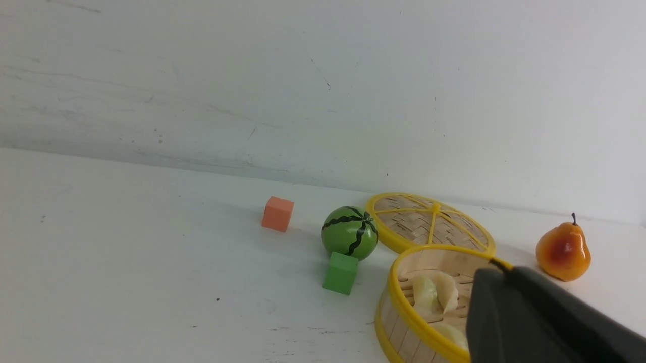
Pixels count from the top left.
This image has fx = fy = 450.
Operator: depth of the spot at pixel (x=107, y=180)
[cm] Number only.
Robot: 66.0
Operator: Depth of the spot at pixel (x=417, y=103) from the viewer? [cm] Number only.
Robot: 80.2
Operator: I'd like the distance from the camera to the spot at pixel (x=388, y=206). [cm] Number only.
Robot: 75.9
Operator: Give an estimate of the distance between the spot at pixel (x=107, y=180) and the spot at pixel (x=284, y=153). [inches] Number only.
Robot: 11.0
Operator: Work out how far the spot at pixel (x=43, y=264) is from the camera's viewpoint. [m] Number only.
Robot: 0.473
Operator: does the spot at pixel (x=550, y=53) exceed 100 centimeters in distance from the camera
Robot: No.
